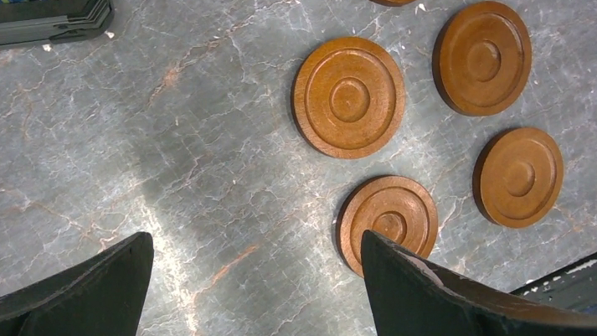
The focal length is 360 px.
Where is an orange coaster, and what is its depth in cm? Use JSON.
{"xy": [348, 87], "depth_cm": 33.2}
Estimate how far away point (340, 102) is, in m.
0.333
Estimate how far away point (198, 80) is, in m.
0.309
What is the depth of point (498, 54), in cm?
36.3
